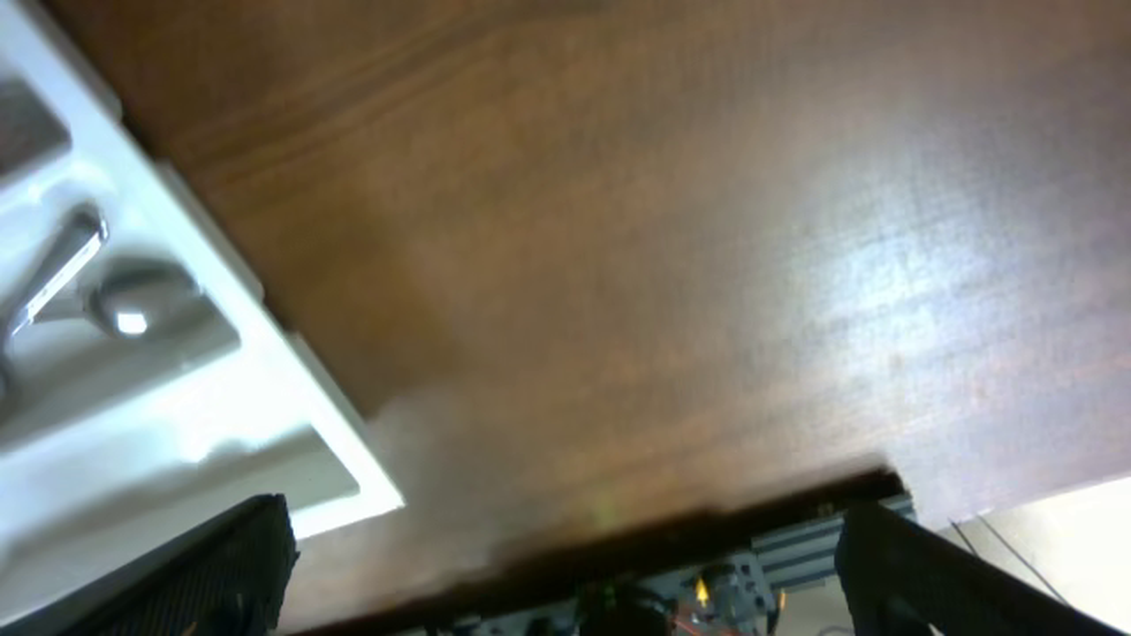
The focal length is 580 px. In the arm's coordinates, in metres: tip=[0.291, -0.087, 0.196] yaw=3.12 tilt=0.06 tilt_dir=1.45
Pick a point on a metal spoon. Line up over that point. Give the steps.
Metal spoon: pixel (80, 239)
Going straight down, the gripper lands at: (565, 186)
Offset right in the picture ≈ -0.251 m
Offset up in the picture ≈ -0.027 m
Picture right, in the arm's axes = (cos(yaw), sin(yaw)) = (cos(3.12), sin(3.12)) = (-1.000, 0.022)
Picture up, in the arm's axes = (-sin(yaw), cos(yaw)) = (-0.022, -1.000)
Move = offset right · picture right + offset up · picture up = -0.251 · (-1.000, 0.022) + (-0.027) · (-0.022, -1.000) = (0.252, 0.021) m
Target = tip + move = (0.291, -0.087) + (0.252, 0.021) = (0.543, -0.066) m
Length of the move = √(0.252² + 0.021²) = 0.253 m
Lined up already (within 0.02 m)? 0.253 ≥ 0.02, so no
